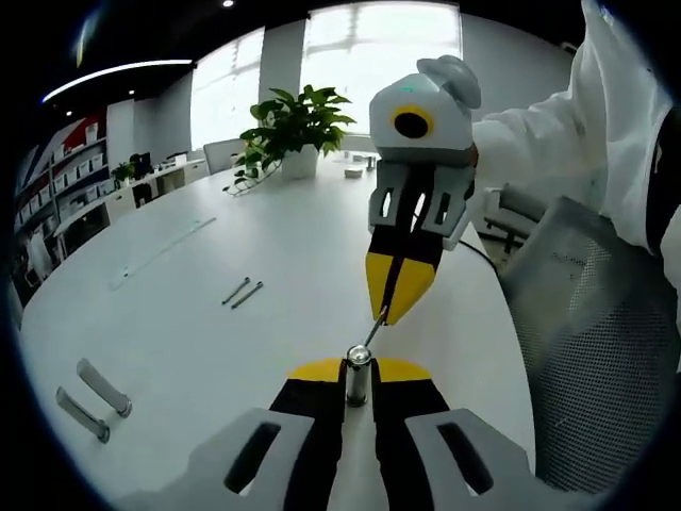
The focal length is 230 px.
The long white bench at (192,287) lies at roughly 0.24 m from the camera.
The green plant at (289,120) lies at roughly 0.64 m from the camera.
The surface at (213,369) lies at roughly 0.15 m from the camera.
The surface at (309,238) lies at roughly 0.37 m from the camera.
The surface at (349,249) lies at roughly 0.34 m from the camera.
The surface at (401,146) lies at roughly 0.15 m from the camera.
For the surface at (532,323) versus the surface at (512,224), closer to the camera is the surface at (532,323).
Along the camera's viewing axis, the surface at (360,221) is 0.44 m out.
